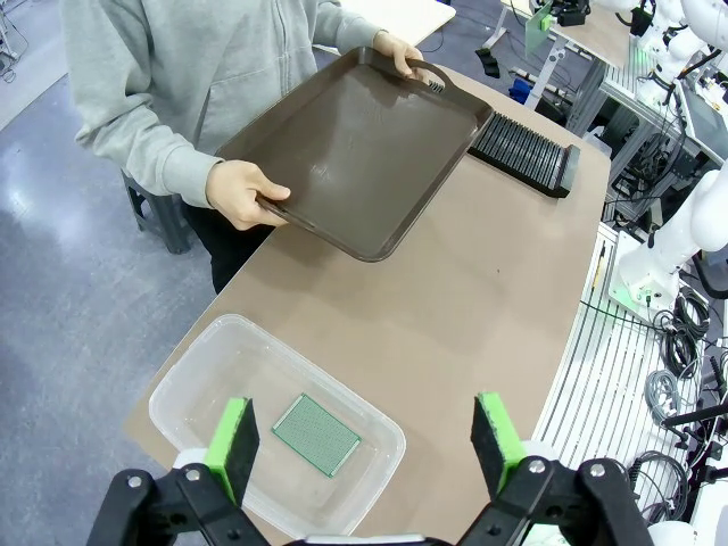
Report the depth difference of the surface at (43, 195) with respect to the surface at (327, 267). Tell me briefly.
Close to 965 mm.
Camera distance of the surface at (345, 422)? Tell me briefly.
Close to 613 mm.
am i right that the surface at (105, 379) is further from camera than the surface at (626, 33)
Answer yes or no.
No.
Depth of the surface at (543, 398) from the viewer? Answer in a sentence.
The depth is 668 mm.
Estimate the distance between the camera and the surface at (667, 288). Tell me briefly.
875 mm.
